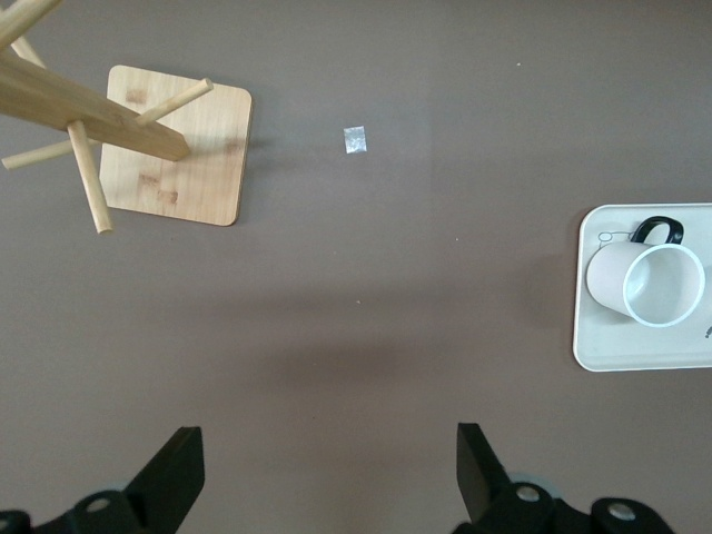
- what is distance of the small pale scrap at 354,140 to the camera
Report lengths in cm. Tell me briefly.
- 51.5 cm or so.
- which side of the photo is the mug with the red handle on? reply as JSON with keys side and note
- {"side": "right", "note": "the mug's handle is black, not red"}
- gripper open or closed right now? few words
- open, jaws wide apart
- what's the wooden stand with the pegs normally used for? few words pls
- hanging mugs
